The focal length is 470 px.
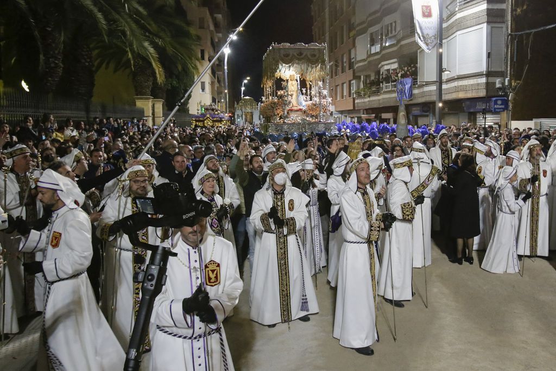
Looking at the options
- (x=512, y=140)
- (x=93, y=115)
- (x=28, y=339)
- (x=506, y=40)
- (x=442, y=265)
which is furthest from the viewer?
(x=506, y=40)

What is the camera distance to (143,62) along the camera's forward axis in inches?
875

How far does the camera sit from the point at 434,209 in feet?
32.4

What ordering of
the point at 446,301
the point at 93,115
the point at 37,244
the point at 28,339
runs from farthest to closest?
the point at 93,115
the point at 446,301
the point at 28,339
the point at 37,244

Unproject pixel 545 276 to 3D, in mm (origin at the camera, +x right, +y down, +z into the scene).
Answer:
(4432, 1500, 7699)

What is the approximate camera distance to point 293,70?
90.1 ft

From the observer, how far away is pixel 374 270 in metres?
5.39

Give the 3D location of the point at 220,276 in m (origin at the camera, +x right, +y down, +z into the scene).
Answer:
(-0.42, 0.65, 3.36)

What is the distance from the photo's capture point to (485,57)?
94.8 ft

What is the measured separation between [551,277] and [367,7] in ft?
155

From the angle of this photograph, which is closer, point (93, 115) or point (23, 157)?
point (23, 157)

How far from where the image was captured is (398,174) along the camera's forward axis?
6977 millimetres

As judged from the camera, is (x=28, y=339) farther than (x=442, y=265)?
No

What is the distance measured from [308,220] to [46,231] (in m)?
4.40

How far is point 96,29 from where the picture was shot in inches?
635

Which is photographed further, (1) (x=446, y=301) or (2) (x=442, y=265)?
(2) (x=442, y=265)

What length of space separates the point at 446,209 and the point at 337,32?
5748 centimetres

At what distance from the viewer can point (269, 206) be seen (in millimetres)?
6039

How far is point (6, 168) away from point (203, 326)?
13.2 ft

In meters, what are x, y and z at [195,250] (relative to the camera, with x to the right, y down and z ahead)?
(-0.58, 0.46, 3.28)

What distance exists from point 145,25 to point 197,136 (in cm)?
409

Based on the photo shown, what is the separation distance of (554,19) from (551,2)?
0.89 m

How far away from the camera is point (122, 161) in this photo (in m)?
7.38
